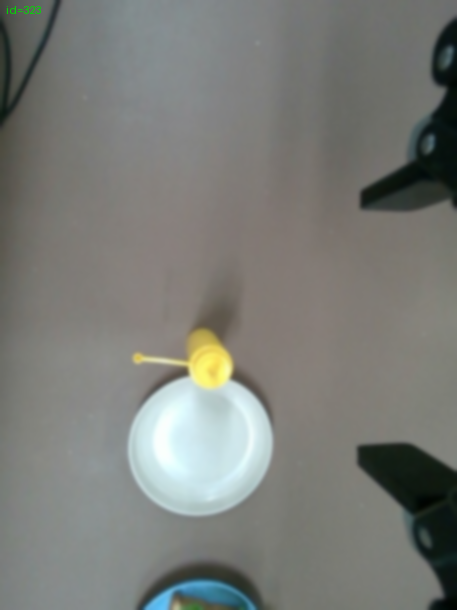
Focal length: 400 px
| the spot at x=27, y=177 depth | 518 mm |
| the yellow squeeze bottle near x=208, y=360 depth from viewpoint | 425 mm |
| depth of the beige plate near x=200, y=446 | 571 mm |
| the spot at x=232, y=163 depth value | 551 mm |
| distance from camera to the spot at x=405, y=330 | 606 mm |
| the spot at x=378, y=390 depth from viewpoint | 607 mm |
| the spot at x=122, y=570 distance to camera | 575 mm |
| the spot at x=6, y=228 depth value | 519 mm |
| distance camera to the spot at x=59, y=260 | 531 mm |
